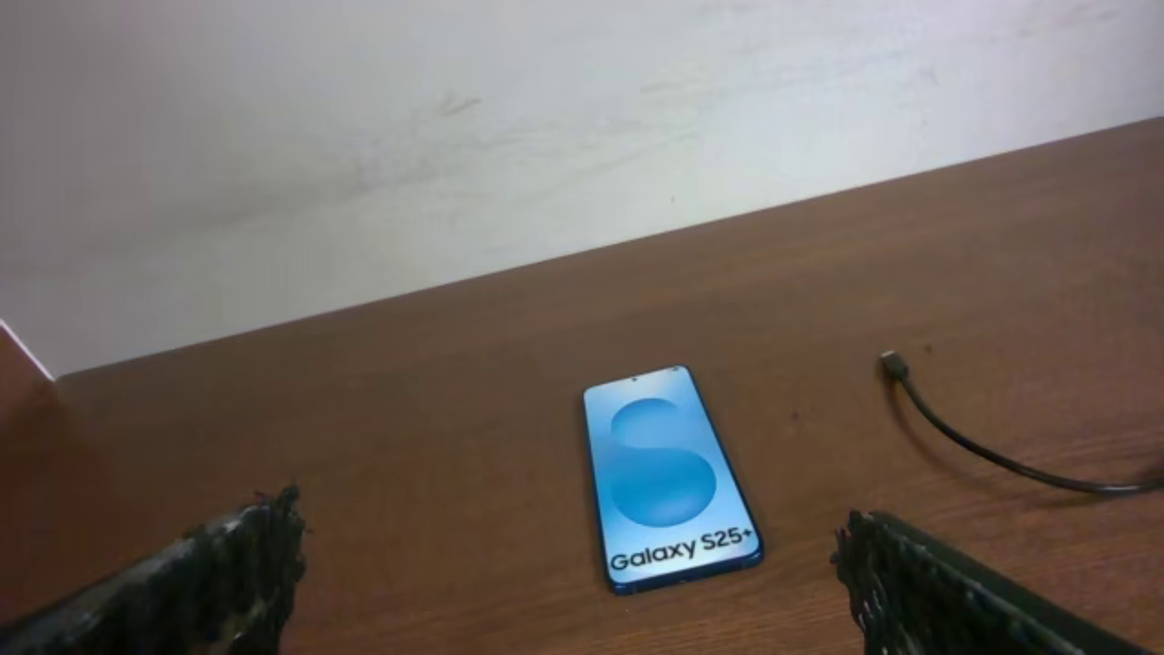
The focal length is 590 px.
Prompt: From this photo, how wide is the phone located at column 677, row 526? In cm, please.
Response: 7.5 cm

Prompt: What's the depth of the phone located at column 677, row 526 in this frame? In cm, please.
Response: 29.7 cm

